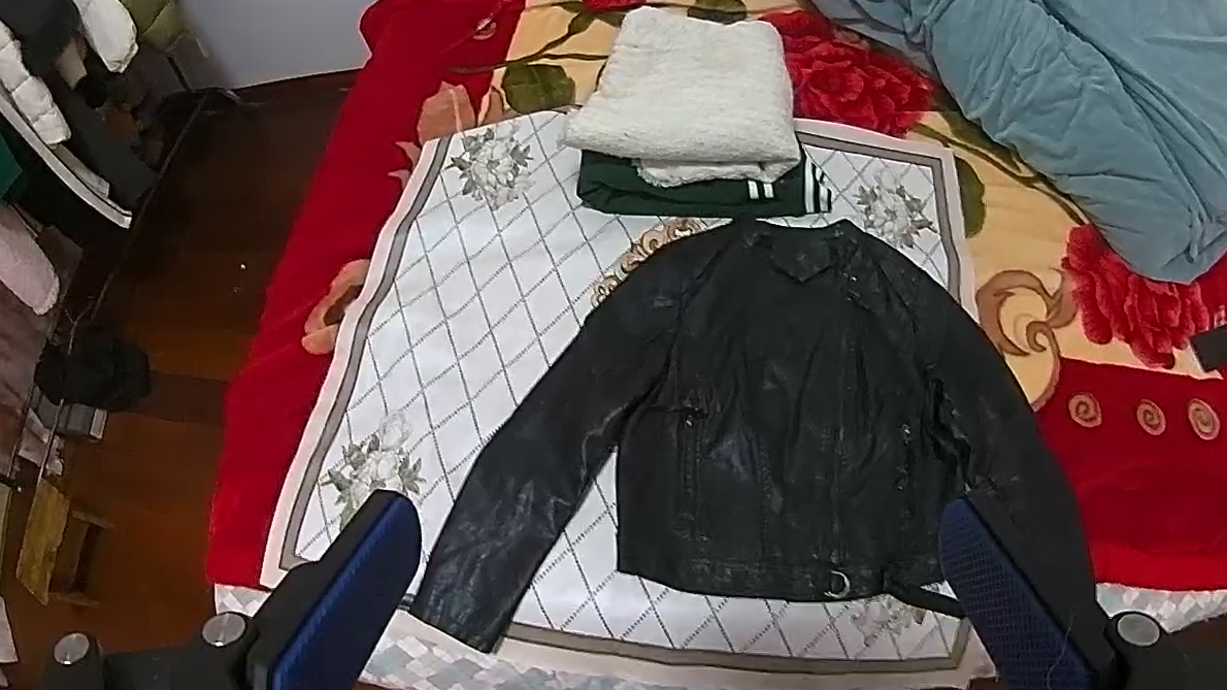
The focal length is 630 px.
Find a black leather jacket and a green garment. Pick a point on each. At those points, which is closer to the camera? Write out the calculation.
Black leather jacket: pixel (794, 398), depth: about 81.0 cm
Green garment: pixel (610, 184), depth: about 92.0 cm
Compare the depths: 81.0 < 92.0
Closer: black leather jacket
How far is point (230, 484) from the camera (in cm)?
70.1
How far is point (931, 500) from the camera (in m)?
0.74
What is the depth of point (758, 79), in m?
0.89
